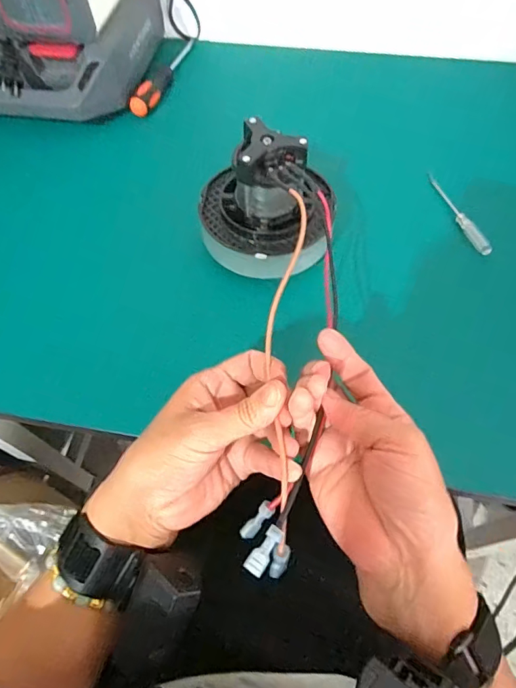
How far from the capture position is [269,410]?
245mm

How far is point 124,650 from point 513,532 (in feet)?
1.98

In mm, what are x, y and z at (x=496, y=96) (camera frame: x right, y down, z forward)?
(294, -305, 547)

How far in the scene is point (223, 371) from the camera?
0.28 m

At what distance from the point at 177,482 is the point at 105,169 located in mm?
535

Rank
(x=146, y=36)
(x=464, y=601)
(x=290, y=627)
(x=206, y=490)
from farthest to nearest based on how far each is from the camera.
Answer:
1. (x=146, y=36)
2. (x=290, y=627)
3. (x=206, y=490)
4. (x=464, y=601)

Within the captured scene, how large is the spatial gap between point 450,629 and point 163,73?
2.188 ft

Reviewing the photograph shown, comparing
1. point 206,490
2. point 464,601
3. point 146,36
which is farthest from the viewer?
point 146,36

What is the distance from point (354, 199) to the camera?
1.571ft

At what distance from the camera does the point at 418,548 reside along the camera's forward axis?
8.50 inches

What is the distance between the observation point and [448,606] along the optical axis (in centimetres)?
22.0

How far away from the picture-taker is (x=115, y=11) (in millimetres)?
535

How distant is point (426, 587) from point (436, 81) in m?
0.57

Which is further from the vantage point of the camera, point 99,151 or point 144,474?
point 99,151

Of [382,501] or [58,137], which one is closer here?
[382,501]

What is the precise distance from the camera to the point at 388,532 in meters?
0.22

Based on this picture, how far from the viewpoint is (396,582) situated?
21.9 centimetres

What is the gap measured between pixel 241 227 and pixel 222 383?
0.18 meters

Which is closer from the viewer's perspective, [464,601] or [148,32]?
[464,601]

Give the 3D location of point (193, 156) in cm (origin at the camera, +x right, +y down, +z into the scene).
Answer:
(-9.2, -26.8, 63.5)

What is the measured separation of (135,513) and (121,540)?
0.02 m

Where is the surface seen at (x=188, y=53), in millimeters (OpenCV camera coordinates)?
(-95, -400, 612)

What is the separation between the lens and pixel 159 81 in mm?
591
